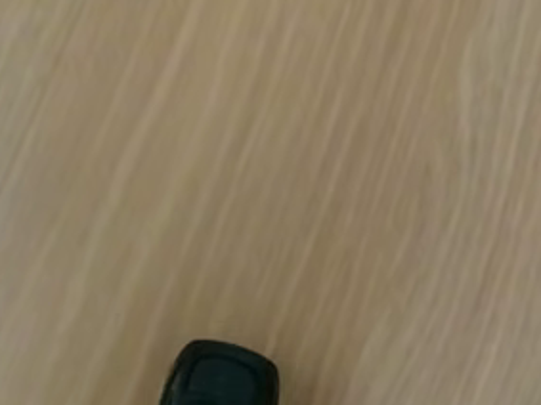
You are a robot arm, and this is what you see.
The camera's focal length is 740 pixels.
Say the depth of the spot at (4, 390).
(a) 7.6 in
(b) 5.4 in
a
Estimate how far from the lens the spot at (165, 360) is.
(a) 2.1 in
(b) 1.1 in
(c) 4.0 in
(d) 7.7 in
d
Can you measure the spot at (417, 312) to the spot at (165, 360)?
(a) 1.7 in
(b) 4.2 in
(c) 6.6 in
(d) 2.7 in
d
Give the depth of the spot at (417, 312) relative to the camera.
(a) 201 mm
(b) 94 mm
a
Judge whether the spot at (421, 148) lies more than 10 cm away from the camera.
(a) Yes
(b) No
a
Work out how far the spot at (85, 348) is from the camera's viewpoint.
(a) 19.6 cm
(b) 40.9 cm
a
